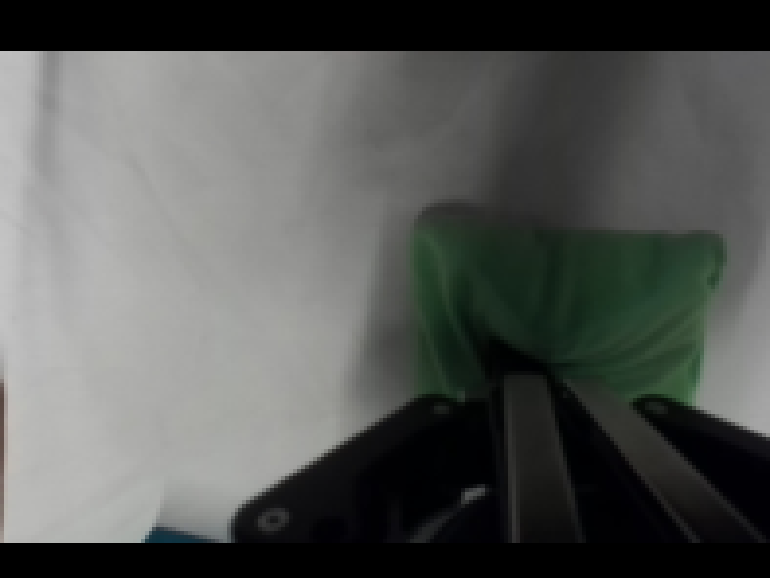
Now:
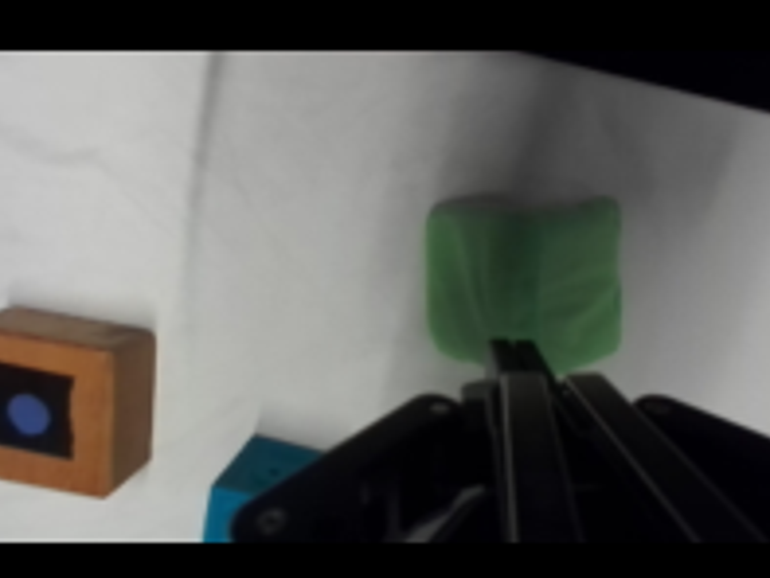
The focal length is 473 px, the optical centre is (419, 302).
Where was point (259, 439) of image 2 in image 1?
[164, 530]
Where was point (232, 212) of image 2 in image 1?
[121, 197]
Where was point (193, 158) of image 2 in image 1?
[55, 107]
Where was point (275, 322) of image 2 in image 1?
[190, 366]
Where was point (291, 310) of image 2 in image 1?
[214, 349]
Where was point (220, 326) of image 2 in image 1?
[105, 370]
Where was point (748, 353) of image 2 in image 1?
out of view
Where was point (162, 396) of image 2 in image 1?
[15, 472]
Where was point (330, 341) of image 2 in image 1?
[274, 396]
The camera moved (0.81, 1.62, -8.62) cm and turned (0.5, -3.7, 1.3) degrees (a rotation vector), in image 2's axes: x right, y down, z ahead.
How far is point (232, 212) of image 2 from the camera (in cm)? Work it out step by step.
In image 1: (121, 197)
Lens distortion: small
With the camera's turn undone = (121, 197) rotated by (-0.5, 3.7, -1.3) degrees = (160, 211)
Shift in x = 160 - 232 = -72 px
Pixels from centre = 160 - 419 = -259 px
Depth = (focal length * move right - pixels from centre * move ahead) / shift = (473 * 0.81 - (-259) * (-8.62)) / (-72) = (383.13 - 2232.58) / (-72) = -1849.45 / (-72) = 25.7 cm
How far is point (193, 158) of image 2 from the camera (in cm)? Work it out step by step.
In image 1: (55, 107)
Lens distortion: small
With the camera's turn undone = (55, 107) rotated by (-0.5, 3.7, -1.3) degrees = (99, 128)
Shift in x = 99 - 193 = -94 px
Pixels from centre = 99 - 419 = -320 px
Depth = (focal length * move right - pixels from centre * move ahead) / shift = (473 * 0.81 - (-320) * (-8.62)) / (-94) = (383.13 - 2758.4) / (-94) = -2375.27 / (-94) = 25.3 cm
